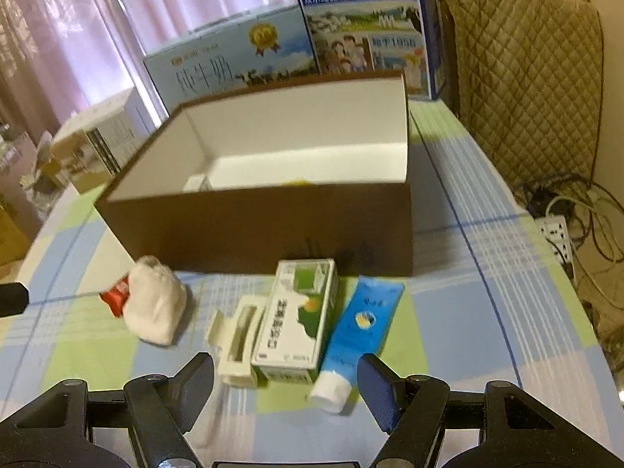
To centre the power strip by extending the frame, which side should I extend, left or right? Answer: Right
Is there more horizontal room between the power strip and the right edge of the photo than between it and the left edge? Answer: No
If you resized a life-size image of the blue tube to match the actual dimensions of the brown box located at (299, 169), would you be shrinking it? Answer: No
